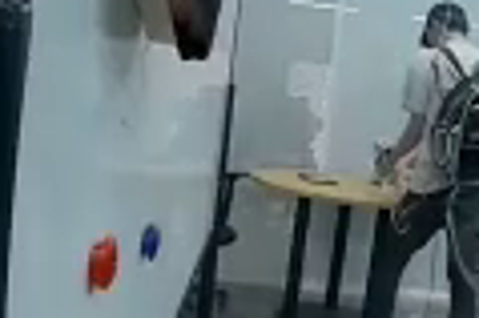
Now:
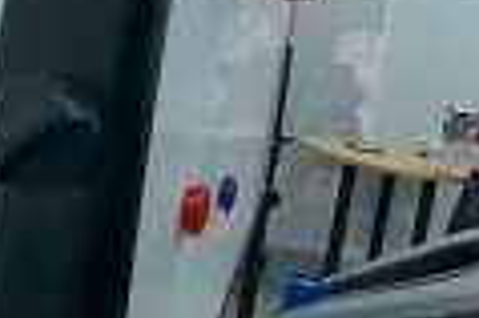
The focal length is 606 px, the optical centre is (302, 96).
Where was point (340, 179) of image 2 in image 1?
[295, 211]
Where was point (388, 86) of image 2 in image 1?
[337, 116]
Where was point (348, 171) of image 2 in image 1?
[303, 203]
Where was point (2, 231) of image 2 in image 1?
out of view
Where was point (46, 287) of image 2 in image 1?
out of view
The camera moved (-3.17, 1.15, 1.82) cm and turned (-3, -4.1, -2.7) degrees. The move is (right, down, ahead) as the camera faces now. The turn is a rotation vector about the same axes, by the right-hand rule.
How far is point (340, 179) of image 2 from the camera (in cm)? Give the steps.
Match in image 1: (295, 211)
Lens distortion: small
Without the rotation = (295, 211) rotated by (3, 4.1, 2.7) degrees = (334, 179)
Parallax in x = 334 - 340 = -6 px, too small to triangulate
Estimated depth ≈ 309.7 cm
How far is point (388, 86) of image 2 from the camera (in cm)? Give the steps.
Match in image 1: (337, 116)
Lens distortion: small
Without the rotation = (337, 116) rotated by (3, 4.1, 2.7) degrees = (380, 87)
Parallax in x = 380 - 388 = -8 px, too small to triangulate
Estimated depth ≈ 338.7 cm
